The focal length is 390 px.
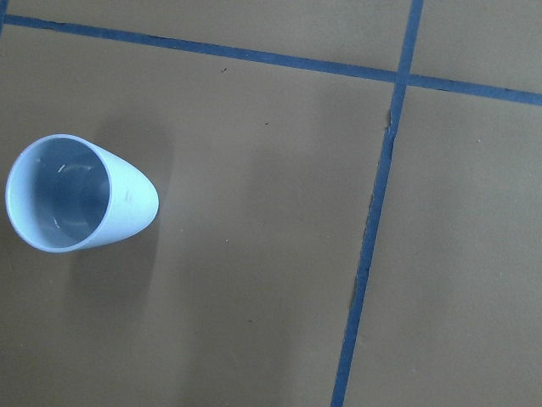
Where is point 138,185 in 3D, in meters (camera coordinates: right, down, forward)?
(-0.103, -0.014, 0.308)

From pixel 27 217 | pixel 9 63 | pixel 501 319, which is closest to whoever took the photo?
pixel 27 217

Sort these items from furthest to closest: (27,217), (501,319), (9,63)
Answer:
(9,63)
(501,319)
(27,217)

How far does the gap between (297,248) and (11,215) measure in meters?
0.216

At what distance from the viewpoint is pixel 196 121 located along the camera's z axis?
0.362 metres

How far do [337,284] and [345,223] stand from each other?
0.052 metres

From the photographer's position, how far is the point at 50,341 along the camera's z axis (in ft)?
1.199

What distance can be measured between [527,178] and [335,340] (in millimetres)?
209

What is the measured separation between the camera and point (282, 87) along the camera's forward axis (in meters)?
0.354

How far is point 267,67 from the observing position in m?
0.357

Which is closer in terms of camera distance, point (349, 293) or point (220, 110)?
point (349, 293)

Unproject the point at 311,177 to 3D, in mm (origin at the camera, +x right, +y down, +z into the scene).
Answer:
(36, -23, 346)

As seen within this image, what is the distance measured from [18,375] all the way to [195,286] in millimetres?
191

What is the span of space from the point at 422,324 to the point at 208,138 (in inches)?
9.69

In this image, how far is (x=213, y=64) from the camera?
36.3 centimetres

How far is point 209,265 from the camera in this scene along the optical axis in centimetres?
35.2

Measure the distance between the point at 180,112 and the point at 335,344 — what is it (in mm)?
249

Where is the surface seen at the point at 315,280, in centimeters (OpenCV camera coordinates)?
(3.9, 6.7, 34.0)

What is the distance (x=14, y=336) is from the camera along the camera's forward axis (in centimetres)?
37.0

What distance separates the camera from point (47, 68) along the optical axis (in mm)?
383

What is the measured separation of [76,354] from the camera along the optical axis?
1.187 ft

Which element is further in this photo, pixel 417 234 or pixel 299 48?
pixel 299 48

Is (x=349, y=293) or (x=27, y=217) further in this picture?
(x=349, y=293)
